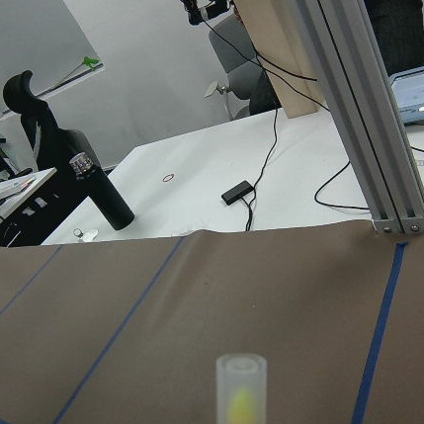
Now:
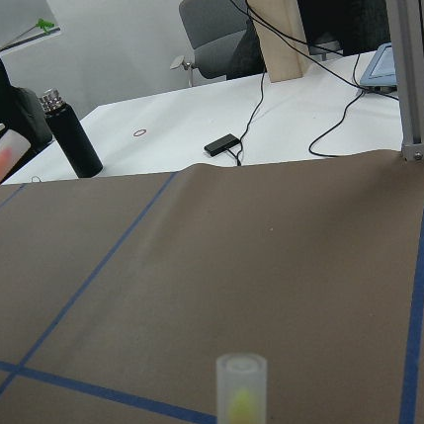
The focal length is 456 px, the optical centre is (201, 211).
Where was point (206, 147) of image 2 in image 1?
[222, 196]
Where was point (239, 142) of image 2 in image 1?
[253, 189]
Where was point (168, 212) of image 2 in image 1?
[172, 283]
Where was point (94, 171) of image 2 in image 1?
[126, 222]
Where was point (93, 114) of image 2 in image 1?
[130, 157]
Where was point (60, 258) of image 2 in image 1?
[83, 328]
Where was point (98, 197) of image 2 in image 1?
[118, 262]
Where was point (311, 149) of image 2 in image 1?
[317, 198]
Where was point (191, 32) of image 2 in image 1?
[222, 57]
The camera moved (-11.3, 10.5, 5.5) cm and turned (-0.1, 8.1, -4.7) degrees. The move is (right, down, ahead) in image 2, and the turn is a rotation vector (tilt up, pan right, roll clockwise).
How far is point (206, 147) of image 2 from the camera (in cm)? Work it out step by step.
Match in image 1: (222, 196)
Lens distortion: small
With the camera's turn undone = (222, 196) rotated by (0.1, -8.1, 4.7) degrees = (159, 194)
Disparity in x = 159 - 206 = -47 px
Pixels from centre = 159 - 201 = -42 px
Depth = (focal length · move right - pixels from centre · move ahead) / disparity = (456 · (-11.3) - (-42) · 5.5) / (-47) = (-5152.8 - (-231)) / (-47) = -4921.8 / (-47) = 104.7 cm
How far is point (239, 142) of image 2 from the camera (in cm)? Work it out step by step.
Match in image 1: (253, 189)
Lens distortion: small
With the camera's turn undone = (253, 189) rotated by (0.1, -8.1, 4.7) degrees = (190, 190)
Disparity in x = 190 - 239 = -49 px
Pixels from centre = 190 - 201 = -11 px
Depth = (focal length · move right - pixels from centre · move ahead) / disparity = (456 · (-11.3) - (-11) · 5.5) / (-49) = (-5152.8 - (-60.5)) / (-49) = -5092.3 / (-49) = 103.9 cm
